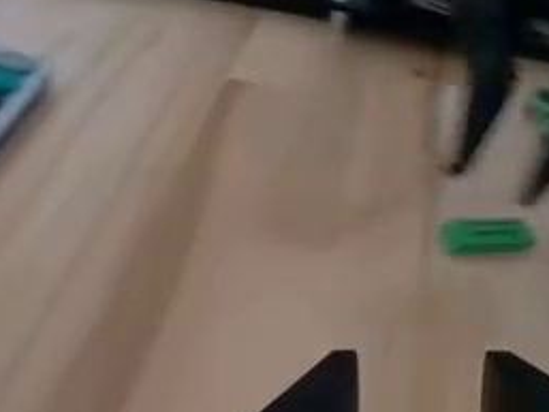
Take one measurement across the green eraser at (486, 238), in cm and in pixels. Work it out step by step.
Actual size: about 5.2 cm
Endpoints: (441, 238), (532, 238)
Apparent size = 532 - 441 = 91 px
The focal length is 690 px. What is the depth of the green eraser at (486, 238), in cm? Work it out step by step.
Distance = focal length * actual size / apparent size = 690 * 5.2 / 91 = 39.4 cm
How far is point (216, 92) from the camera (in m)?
0.449
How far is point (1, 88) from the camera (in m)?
0.390
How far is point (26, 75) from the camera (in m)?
0.406
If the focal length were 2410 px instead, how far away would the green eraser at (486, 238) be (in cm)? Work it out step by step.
Distance = focal length * actual size / apparent size = 2410 * 5.2 / 91 = 137.7 cm
